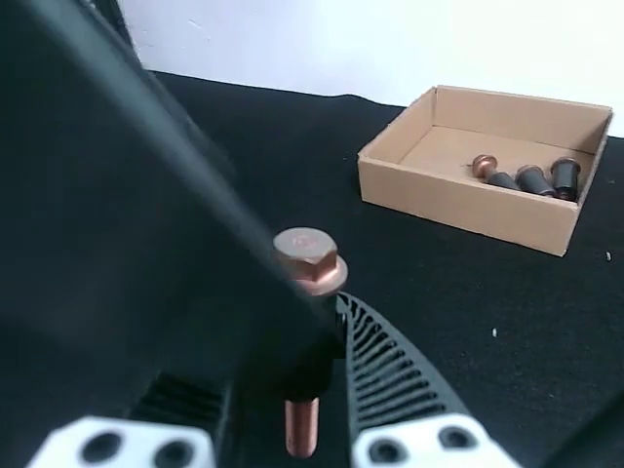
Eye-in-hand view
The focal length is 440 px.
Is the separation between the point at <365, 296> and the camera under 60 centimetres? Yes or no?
Yes.
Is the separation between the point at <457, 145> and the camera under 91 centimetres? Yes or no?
Yes.
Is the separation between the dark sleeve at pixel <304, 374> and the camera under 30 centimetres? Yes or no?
Yes.
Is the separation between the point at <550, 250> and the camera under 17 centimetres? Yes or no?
No.
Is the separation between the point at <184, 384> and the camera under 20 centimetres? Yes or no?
Yes.
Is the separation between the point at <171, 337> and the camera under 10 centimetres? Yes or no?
Yes.
